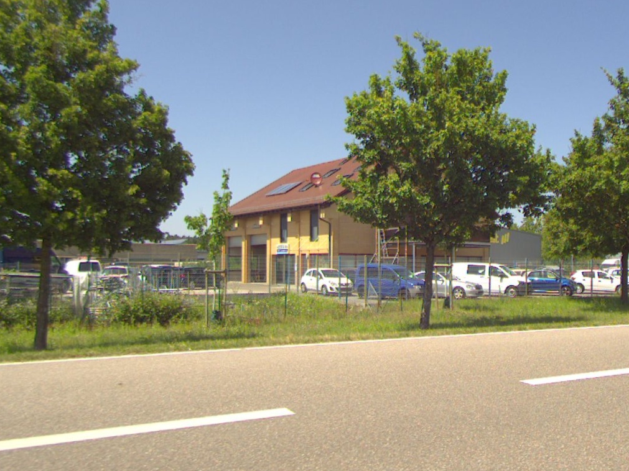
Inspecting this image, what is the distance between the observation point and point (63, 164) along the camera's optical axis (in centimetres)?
1235

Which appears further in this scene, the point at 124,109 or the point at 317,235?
the point at 317,235

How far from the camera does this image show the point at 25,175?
12072 millimetres

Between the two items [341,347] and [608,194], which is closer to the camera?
[341,347]

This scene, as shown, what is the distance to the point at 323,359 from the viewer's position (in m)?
8.04

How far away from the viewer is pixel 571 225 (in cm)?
2713

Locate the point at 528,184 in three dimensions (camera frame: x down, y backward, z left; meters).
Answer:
(-1.33, -16.01, -5.75)

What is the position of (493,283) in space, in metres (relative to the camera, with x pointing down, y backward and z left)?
(2.64, -34.14, -10.22)

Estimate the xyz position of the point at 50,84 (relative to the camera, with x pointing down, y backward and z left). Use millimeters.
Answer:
(-2636, -11782, 4769)

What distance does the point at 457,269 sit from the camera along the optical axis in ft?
116

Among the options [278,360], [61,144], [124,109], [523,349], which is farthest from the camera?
[124,109]

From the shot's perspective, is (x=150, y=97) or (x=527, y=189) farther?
(x=527, y=189)

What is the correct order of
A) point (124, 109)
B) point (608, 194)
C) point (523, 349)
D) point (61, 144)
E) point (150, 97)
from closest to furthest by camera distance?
point (523, 349)
point (61, 144)
point (124, 109)
point (150, 97)
point (608, 194)

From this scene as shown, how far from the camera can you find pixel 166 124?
45.4ft

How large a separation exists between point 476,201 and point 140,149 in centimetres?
841

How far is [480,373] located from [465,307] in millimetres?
16770

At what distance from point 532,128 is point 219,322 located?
1110 centimetres

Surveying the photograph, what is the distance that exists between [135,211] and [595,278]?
109ft

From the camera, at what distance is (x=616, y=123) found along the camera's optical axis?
22.8 m

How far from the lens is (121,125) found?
1244 centimetres

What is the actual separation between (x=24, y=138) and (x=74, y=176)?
103 cm

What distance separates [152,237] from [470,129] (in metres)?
8.38

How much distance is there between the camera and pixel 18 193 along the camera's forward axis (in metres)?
11.9
